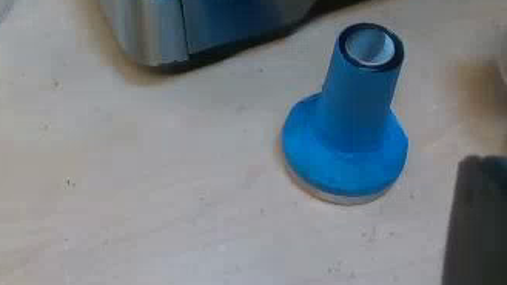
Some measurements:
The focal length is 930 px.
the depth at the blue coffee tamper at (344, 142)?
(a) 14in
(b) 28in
(a) 14in
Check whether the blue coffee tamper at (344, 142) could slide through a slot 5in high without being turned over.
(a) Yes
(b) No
(a) Yes
